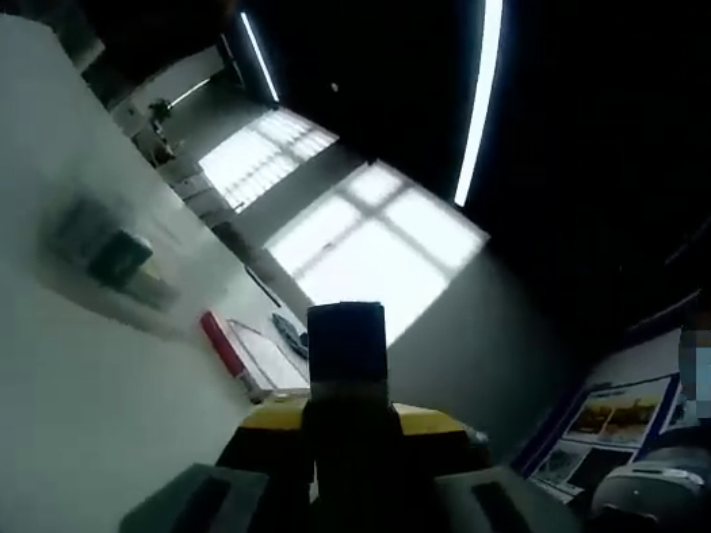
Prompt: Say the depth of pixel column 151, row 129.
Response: 2.50 meters.

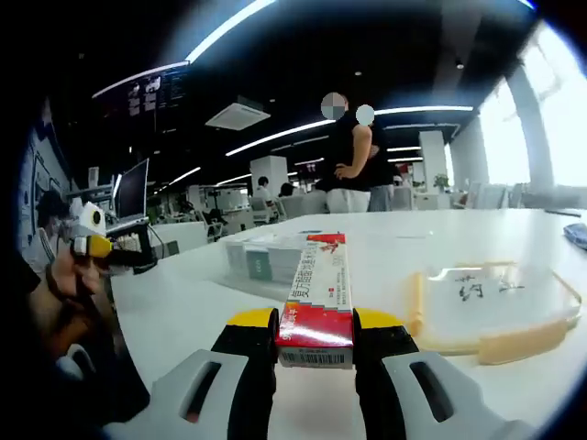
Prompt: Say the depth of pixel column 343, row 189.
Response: 1.36 meters.

